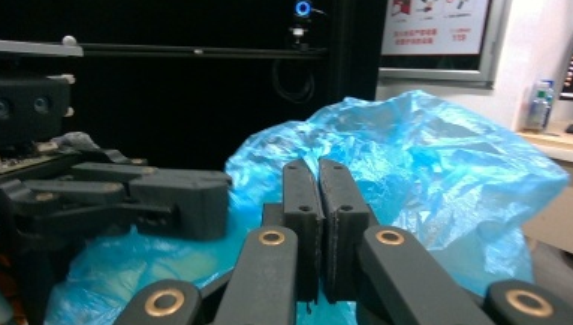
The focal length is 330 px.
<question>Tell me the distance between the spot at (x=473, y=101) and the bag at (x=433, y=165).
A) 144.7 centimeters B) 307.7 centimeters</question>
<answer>A</answer>
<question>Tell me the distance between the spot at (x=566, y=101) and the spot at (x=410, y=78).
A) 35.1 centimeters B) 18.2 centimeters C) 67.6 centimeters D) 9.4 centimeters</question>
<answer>C</answer>
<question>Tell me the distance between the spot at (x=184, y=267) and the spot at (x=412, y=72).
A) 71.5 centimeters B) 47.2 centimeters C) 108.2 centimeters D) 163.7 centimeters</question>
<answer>D</answer>
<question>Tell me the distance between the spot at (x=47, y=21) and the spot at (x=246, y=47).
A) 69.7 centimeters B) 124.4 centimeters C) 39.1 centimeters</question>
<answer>A</answer>
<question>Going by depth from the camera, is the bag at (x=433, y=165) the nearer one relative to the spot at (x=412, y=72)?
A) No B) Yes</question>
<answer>B</answer>
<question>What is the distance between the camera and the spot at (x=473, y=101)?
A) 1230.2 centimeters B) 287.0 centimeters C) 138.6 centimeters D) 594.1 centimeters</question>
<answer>C</answer>
